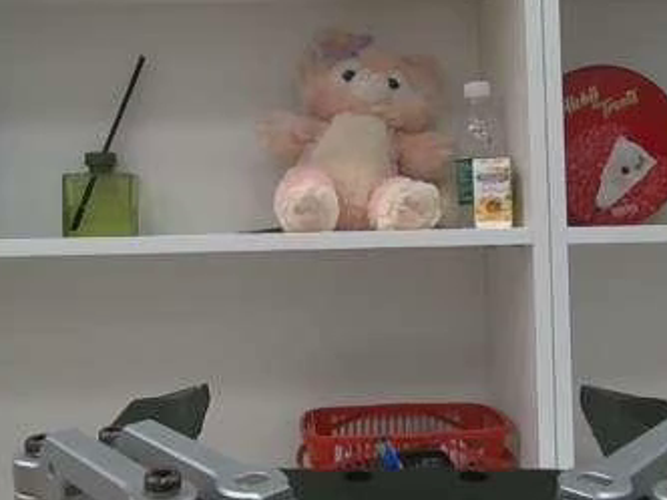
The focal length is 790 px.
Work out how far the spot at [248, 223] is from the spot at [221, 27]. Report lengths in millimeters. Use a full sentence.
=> The spot at [248, 223] and the spot at [221, 27] sit about 259 mm from each other.
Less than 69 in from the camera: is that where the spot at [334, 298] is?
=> yes
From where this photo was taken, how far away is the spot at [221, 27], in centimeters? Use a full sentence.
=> The camera sees the spot at [221, 27] at a depth of 101.6 cm.
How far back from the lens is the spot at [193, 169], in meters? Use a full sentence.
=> The spot at [193, 169] lies at roughly 1.015 m from the camera.
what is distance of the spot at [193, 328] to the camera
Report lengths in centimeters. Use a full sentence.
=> In this image, the depth of the spot at [193, 328] is roughly 101.5 cm.
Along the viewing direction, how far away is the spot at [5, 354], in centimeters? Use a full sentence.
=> Seen from the camera, the spot at [5, 354] lies at a depth of 100.9 cm.
